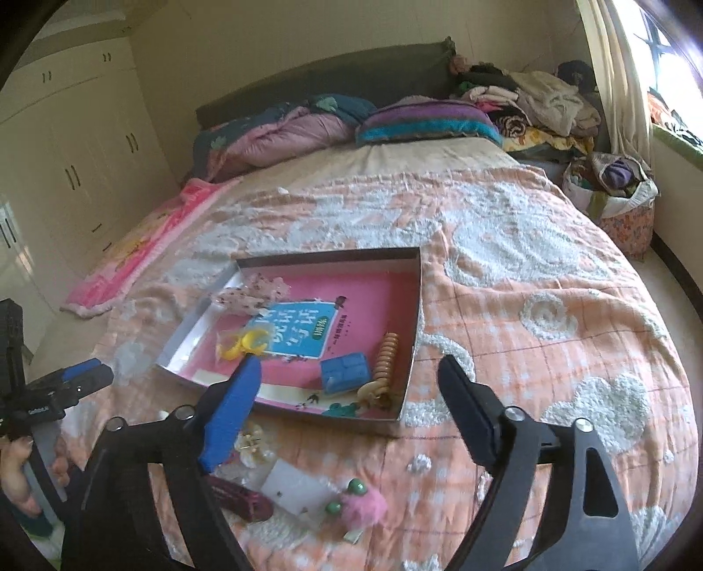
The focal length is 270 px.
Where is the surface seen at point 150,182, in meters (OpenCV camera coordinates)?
(-2.024, -1.071, 2.039)

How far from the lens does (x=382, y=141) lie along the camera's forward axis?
1041 mm

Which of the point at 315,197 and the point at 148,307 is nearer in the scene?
the point at 148,307

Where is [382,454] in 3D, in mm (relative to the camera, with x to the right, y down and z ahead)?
(27, 137, 191)

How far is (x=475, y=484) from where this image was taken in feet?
0.490

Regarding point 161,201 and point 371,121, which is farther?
point 161,201

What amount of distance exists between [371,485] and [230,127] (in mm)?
1572

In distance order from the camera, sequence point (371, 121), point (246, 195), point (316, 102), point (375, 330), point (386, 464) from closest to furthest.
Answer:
point (386, 464) < point (375, 330) < point (246, 195) < point (371, 121) < point (316, 102)

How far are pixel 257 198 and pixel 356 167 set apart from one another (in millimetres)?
340

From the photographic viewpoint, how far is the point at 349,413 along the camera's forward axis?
223 mm

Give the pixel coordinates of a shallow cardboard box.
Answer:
(414, 302)

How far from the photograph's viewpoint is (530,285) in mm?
282

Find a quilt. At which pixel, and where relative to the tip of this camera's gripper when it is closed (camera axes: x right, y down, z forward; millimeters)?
(303, 128), offset (-226, -820, 1013)

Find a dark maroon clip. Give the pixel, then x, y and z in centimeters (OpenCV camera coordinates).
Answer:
(240, 499), at (-9.5, 18.2, 16.5)

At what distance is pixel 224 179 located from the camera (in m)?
1.254

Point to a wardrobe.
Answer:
(79,167)

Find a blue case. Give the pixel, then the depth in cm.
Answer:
(345, 374), 22.8 cm

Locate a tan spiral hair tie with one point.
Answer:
(387, 358)

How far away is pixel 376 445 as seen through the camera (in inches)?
7.77

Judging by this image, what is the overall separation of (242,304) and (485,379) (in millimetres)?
285

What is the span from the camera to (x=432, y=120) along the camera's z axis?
0.926 meters

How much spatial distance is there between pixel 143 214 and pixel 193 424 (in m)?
2.866

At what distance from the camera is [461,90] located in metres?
1.204
